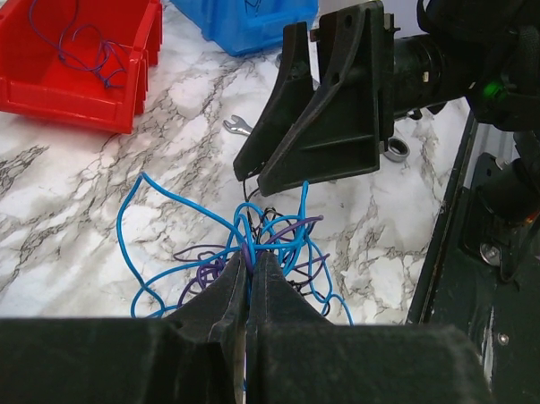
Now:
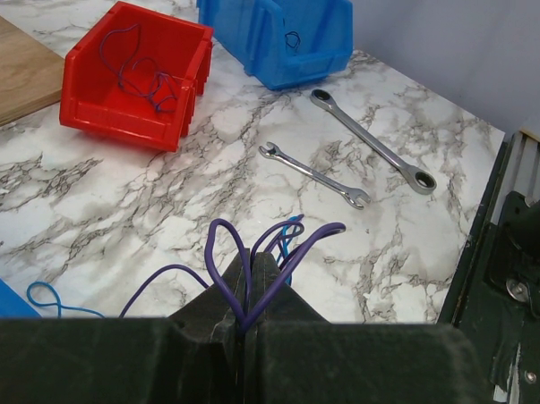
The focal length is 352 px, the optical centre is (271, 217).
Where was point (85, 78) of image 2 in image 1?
[15, 52]
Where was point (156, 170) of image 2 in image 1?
[111, 154]
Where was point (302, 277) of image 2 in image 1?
hidden
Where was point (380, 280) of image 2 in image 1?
[356, 255]
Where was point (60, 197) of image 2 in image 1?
[2, 194]
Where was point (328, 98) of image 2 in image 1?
hidden
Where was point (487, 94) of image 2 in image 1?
hidden
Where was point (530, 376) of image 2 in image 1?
[503, 338]
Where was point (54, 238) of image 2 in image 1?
[0, 241]
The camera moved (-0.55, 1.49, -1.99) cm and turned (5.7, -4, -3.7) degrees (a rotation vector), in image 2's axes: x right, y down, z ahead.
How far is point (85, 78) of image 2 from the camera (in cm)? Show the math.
Match in image 1: (15, 52)
Lens distortion: small
Corrected for the turn = (15, 52) rotated by (-5.7, 4, 3.7) degrees = (69, 85)
Parallax in x = 69 − 85 = -16 px
Pixels from centre = 69 − 271 = -202 px
Depth = (focal length × move right − pixels from centre × move ahead) / parallax = (352 × (-0.55) − (-202) × (-1.99)) / (-16) = (-193.6 − 401.98) / (-16) = -595.58 / (-16) = 37.2 cm
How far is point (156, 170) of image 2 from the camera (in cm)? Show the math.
Match in image 1: (111, 154)
Lens distortion: small
Corrected for the turn = (111, 154) rotated by (-5.7, 4, 3.7) degrees = (145, 182)
Parallax in y = 182 − 170 = 12 px
Pixels from centre = 182 − 217 = -35 px
Depth = (focal length × move down − pixels from centre × move ahead) / parallax = (352 × 1.49 − (-35) × (-1.99)) / 12 = (524.48 − 69.65) / 12 = 454.83 / 12 = 37.9 cm
